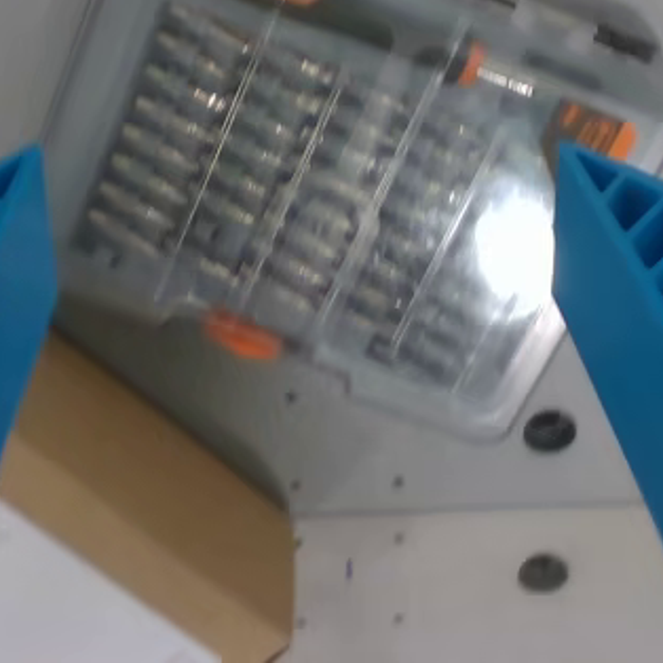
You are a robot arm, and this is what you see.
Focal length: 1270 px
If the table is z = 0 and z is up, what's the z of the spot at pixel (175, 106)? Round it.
It's 2 cm up.
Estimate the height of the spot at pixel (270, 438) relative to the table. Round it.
It's 0 cm up.
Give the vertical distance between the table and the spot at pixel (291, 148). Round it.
Its height is 2 cm.
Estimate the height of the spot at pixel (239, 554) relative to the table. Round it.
It's 4 cm up.
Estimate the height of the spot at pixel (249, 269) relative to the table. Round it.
It's 2 cm up.
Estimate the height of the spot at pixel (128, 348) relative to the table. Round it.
It's 0 cm up.
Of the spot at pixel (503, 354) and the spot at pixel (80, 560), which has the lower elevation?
The spot at pixel (503, 354) is lower.
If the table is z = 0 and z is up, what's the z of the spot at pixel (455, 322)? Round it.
It's 2 cm up.
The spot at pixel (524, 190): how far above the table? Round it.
It's 2 cm up.
